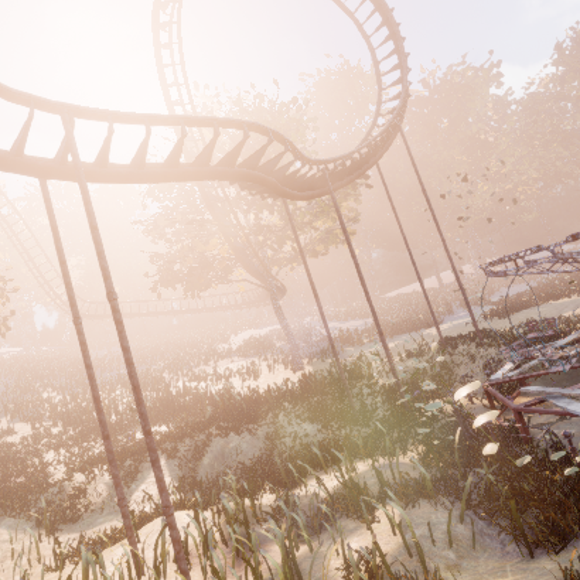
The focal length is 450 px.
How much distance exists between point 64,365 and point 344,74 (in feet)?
195

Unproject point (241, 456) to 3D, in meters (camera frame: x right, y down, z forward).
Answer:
(-1.86, 5.99, 16.64)

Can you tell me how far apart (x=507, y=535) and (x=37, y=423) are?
27.0 metres

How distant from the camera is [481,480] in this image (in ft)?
30.9

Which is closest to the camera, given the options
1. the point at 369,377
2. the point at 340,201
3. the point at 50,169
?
the point at 50,169

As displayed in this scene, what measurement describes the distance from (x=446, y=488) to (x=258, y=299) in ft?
125

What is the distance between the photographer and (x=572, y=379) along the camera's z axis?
1590 centimetres

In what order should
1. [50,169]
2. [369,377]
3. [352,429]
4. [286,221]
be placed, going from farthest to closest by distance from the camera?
[286,221] > [369,377] > [352,429] > [50,169]

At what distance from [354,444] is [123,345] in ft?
29.5

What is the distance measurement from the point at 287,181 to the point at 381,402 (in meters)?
9.77

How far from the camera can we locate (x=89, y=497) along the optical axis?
1516cm

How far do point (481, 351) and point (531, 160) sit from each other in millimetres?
60152

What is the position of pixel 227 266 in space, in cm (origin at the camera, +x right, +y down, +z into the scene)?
(-424, -159, 2928)

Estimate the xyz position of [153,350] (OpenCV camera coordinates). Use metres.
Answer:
(-15.94, 6.81, 51.46)

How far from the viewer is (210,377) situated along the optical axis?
3353 cm

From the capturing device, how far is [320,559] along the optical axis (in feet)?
28.5

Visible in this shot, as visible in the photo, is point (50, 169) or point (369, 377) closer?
point (50, 169)

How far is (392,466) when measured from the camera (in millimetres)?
12344

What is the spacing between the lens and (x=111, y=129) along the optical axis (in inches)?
364

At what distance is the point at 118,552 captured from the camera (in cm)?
1051

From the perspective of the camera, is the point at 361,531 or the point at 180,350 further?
the point at 180,350

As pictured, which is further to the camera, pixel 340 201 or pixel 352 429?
pixel 340 201

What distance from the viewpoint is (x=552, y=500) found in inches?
329
